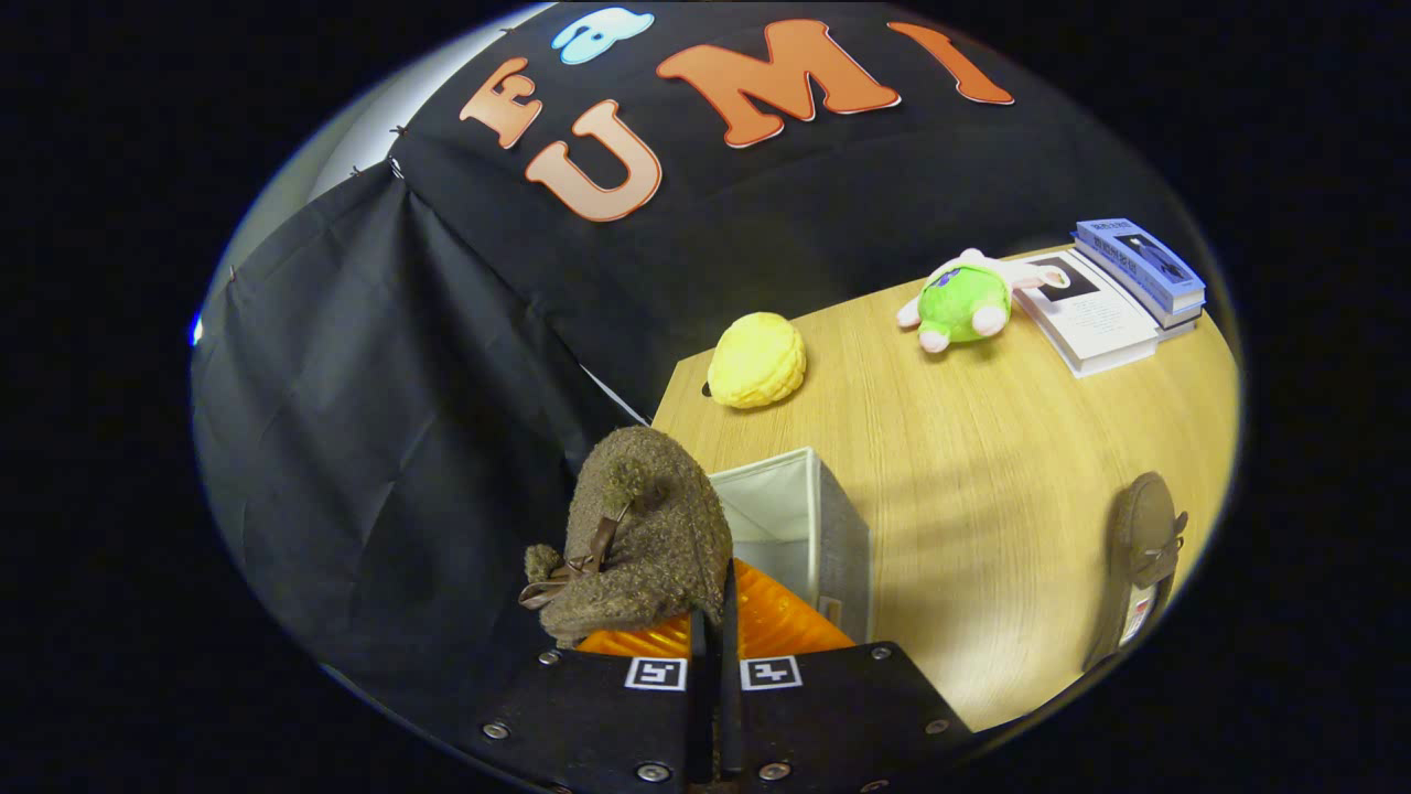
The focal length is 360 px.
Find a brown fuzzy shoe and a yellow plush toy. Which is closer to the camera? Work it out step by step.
Brown fuzzy shoe: pixel (639, 529), depth ≈ 12.4 cm
Yellow plush toy: pixel (756, 360), depth ≈ 49.9 cm
Comparison: 12.4 < 49.9
Answer: brown fuzzy shoe
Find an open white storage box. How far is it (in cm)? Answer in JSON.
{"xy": [820, 519], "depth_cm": 19.5}
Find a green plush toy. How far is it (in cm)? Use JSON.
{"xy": [965, 304], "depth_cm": 33.0}
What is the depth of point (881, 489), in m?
0.36
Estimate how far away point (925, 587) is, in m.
0.25
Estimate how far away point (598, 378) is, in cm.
108.9
